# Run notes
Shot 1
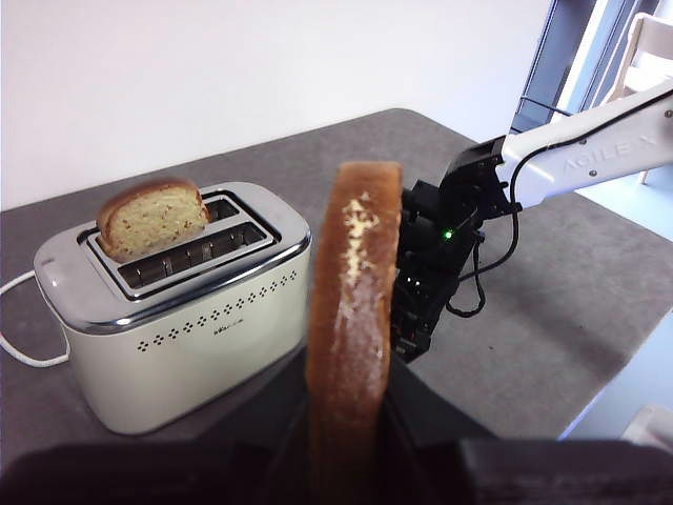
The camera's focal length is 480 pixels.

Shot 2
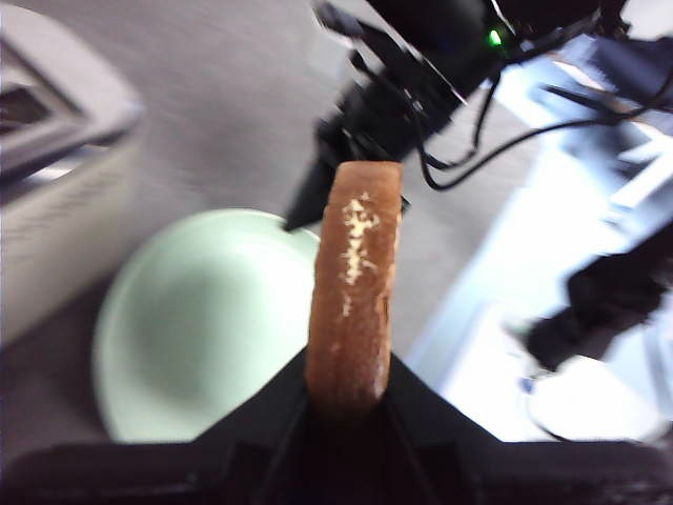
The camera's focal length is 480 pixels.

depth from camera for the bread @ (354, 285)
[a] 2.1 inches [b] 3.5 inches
[b] 3.5 inches
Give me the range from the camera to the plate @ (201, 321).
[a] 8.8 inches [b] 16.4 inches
[b] 16.4 inches
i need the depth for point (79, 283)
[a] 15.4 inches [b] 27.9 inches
[a] 15.4 inches
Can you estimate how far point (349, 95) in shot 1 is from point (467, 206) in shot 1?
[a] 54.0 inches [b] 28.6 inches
[b] 28.6 inches
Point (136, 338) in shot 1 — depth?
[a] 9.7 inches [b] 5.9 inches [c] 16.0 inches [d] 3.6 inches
[c] 16.0 inches
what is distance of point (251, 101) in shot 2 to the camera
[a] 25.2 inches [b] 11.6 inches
[a] 25.2 inches
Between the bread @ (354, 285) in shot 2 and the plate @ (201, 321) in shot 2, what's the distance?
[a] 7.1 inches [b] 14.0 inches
[b] 14.0 inches
